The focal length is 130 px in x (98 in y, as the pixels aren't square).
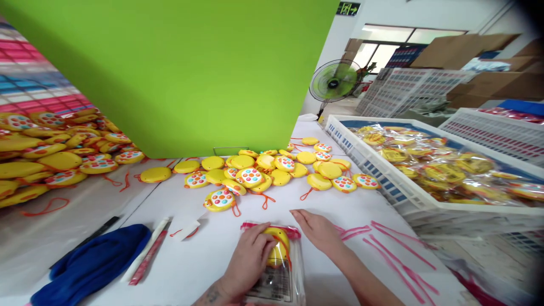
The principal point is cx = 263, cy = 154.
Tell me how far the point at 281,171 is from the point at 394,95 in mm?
3309

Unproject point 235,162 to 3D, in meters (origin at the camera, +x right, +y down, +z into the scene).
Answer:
(-0.108, 0.042, 0.513)

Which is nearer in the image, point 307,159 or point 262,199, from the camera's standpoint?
point 262,199

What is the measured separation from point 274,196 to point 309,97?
2643 mm

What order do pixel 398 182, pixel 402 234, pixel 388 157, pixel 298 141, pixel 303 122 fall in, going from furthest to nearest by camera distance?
pixel 303 122 → pixel 298 141 → pixel 388 157 → pixel 398 182 → pixel 402 234

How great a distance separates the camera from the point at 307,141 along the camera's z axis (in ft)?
2.448

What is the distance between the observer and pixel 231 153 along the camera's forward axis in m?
0.592

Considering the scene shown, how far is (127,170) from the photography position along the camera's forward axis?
0.511m

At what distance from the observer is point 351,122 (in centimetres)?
104.2

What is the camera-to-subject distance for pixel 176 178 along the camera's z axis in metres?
0.488

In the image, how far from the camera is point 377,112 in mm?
2812

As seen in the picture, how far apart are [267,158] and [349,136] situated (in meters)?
0.507

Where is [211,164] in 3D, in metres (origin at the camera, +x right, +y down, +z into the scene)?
(-0.205, 0.057, 0.528)

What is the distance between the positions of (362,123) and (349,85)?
75.8cm

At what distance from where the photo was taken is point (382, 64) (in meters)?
3.596

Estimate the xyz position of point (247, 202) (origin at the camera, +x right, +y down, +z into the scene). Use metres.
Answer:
(-0.051, 0.207, 0.429)

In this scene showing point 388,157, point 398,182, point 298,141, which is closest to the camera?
point 398,182

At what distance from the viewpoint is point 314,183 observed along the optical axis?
0.474 metres

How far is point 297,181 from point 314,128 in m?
0.650

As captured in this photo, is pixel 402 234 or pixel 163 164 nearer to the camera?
pixel 402 234

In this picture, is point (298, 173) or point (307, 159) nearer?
point (298, 173)

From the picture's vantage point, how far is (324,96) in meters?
1.543

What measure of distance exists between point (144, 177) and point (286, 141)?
1.793 ft
